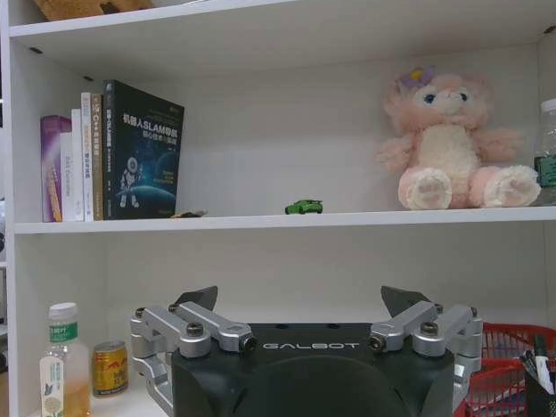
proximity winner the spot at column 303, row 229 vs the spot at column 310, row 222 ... spot at column 310, row 222
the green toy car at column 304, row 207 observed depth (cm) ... 57
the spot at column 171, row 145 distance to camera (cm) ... 78
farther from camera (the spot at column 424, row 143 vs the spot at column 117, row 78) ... spot at column 117, row 78
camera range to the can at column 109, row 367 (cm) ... 68
